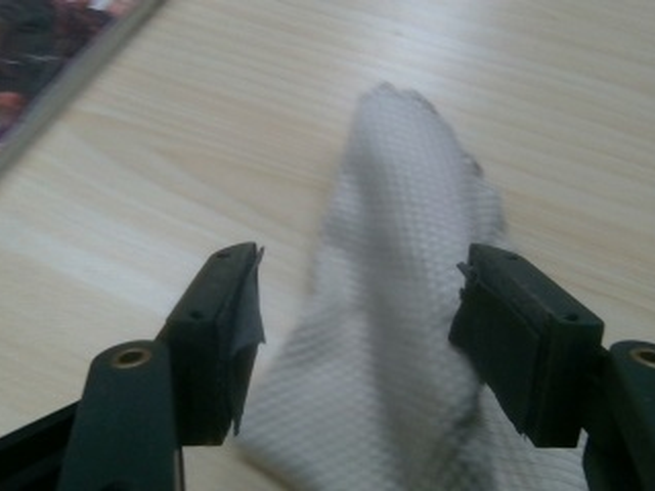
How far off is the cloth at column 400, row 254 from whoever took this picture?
It's roughly 4.9 inches from the lens.
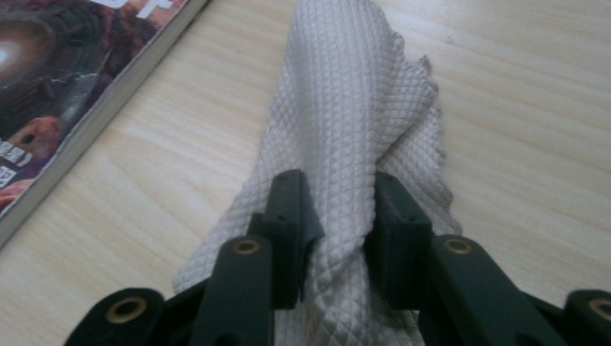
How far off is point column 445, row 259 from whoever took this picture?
It's roughly 2.5 inches from the lens.
